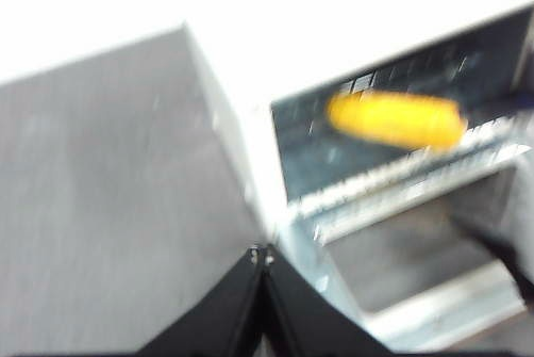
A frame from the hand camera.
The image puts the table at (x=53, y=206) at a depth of 60.9 centimeters.
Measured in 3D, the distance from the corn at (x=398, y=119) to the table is 43.1 centimeters.
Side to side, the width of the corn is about 4.9 centimeters.
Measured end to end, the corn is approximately 13.1 centimeters.
